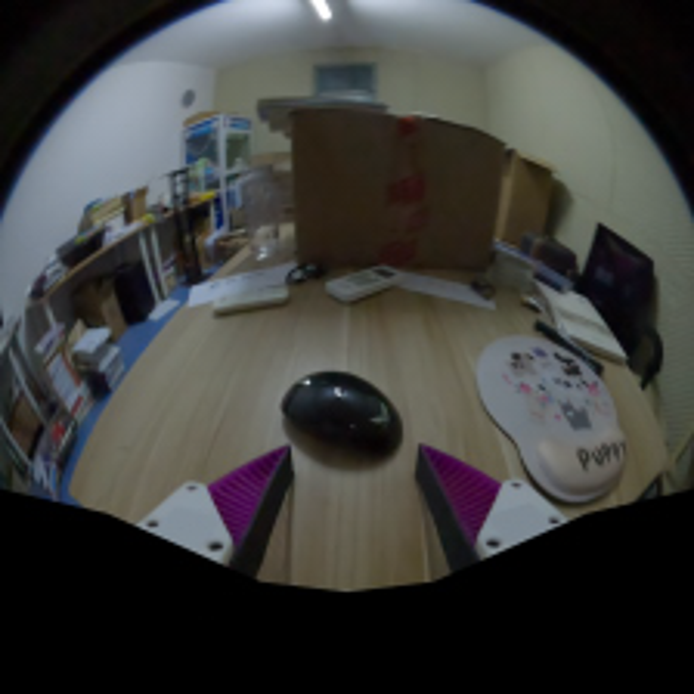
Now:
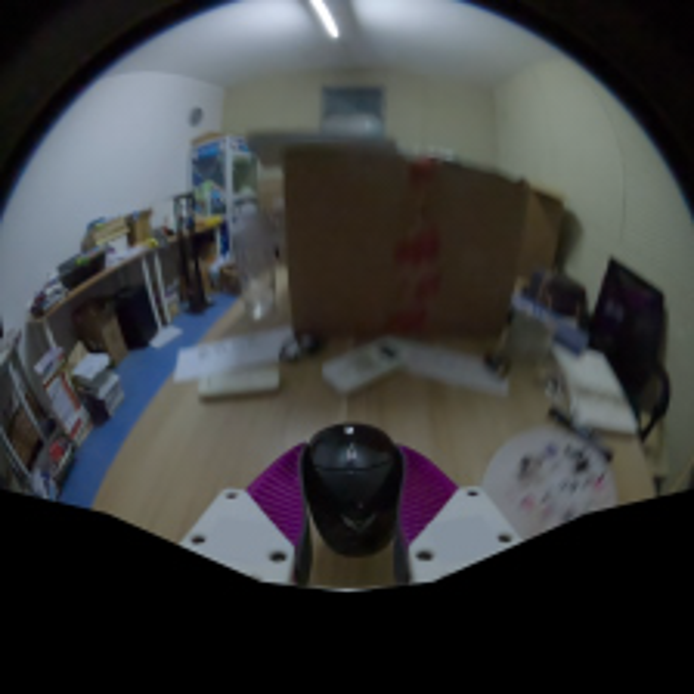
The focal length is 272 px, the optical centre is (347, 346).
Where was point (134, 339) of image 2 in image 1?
[133, 314]
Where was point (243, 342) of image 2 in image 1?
[251, 274]
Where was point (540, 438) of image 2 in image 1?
[528, 342]
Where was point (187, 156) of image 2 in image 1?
[180, 136]
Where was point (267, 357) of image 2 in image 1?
[275, 281]
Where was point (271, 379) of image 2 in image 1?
[280, 293]
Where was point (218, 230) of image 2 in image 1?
[212, 205]
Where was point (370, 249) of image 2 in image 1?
[365, 187]
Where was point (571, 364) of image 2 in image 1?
[555, 295]
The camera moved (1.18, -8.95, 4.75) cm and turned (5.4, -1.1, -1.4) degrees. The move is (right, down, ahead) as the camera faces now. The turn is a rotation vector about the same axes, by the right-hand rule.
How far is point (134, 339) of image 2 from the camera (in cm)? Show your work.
Match in image 1: (133, 314)
Lens distortion: too large to triangulate
Depth by eye ≈ 165.4 cm
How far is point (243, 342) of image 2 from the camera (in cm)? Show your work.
Match in image 1: (251, 274)
Lens distortion: too large to triangulate
Depth by eye ≈ 46.4 cm
